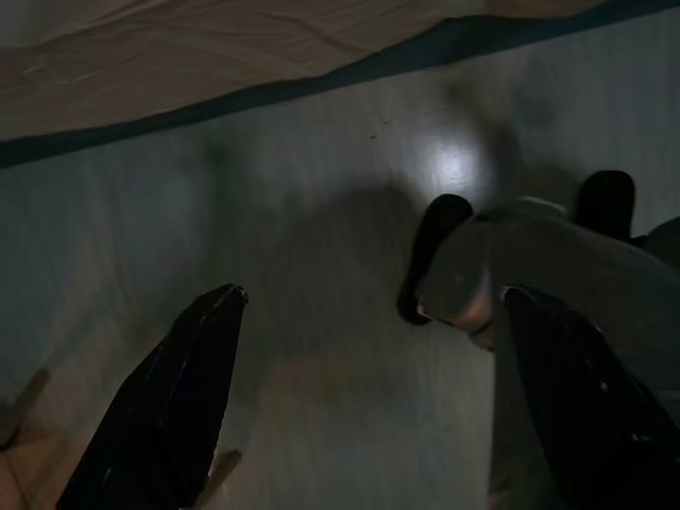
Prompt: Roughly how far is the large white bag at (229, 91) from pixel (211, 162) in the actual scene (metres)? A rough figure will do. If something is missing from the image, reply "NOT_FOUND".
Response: NOT_FOUND

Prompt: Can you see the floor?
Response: yes

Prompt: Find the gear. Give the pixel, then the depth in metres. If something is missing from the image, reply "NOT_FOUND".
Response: NOT_FOUND

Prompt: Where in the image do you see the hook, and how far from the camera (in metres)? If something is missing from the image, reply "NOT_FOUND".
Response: NOT_FOUND

